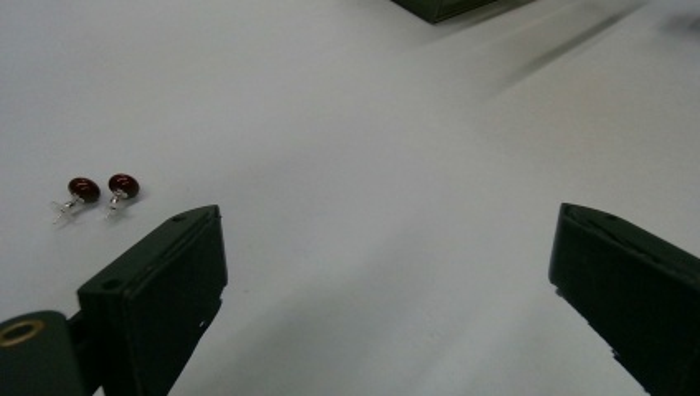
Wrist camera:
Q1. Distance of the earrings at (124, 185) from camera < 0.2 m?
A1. yes

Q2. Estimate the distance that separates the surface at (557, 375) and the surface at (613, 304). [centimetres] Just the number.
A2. 7.8

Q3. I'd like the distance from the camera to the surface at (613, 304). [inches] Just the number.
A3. 2.9

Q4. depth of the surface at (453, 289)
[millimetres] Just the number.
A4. 150

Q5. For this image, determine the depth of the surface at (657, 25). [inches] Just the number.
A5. 14.1

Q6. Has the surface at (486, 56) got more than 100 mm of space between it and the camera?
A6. yes

